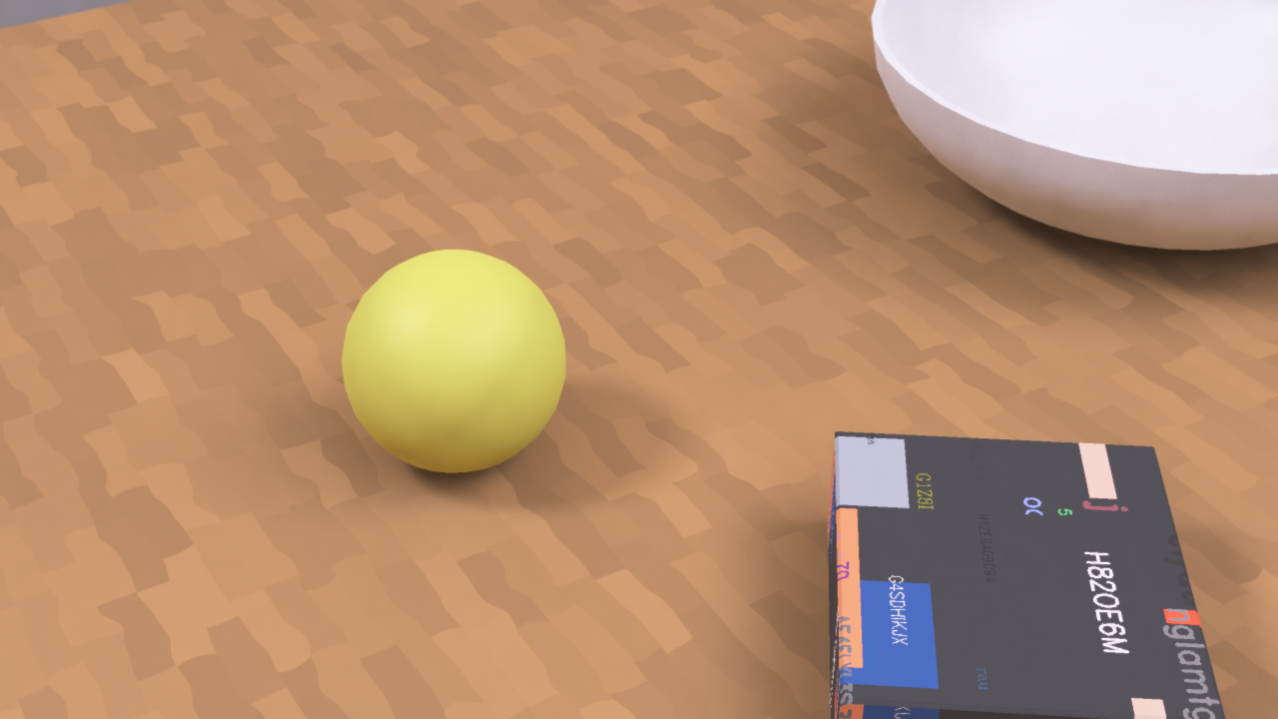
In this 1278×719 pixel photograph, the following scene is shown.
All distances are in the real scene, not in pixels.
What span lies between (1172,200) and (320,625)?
10.29 inches

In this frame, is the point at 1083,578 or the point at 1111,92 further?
the point at 1111,92

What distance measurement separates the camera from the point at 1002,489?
420 millimetres

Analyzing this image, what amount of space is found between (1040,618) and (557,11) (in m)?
0.403

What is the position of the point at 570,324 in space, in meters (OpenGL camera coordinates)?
(-0.020, 0.010, -0.530)

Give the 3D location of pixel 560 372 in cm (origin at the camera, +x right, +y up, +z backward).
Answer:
(-2.0, -0.3, -45.6)

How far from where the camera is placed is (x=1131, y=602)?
1.272 ft

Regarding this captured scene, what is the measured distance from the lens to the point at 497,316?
440mm

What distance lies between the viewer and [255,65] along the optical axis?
2.216 feet

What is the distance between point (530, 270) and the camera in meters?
0.555

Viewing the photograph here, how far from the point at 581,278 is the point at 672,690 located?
17.8 cm

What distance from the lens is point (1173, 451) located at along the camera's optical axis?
18.88 inches

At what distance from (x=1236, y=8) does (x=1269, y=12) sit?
12mm

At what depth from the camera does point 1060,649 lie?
37.6cm

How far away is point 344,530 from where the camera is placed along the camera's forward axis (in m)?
0.451

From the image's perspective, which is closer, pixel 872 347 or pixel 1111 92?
pixel 872 347

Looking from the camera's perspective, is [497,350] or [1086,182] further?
[1086,182]

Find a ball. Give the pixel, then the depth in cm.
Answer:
(453,360), 43.5 cm
